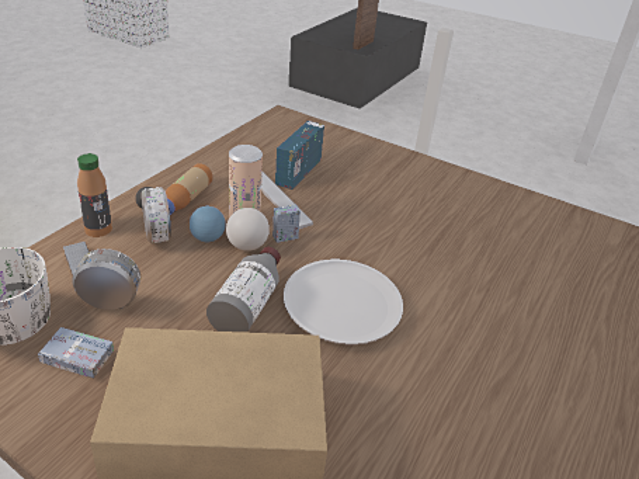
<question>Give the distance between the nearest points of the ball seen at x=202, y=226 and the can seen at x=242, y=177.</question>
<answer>around 2 cm</answer>
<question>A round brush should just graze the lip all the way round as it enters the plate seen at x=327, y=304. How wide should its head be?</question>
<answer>around 16 cm</answer>
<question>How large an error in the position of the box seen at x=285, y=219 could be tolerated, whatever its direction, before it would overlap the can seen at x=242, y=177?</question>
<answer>around 3 cm</answer>
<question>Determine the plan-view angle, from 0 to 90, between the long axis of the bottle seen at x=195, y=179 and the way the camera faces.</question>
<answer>around 18°</answer>
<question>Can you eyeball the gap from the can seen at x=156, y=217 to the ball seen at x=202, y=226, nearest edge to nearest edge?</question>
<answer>around 3 cm</answer>
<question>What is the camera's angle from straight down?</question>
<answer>around 52°</answer>
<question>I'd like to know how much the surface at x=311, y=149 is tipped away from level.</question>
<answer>around 89°</answer>
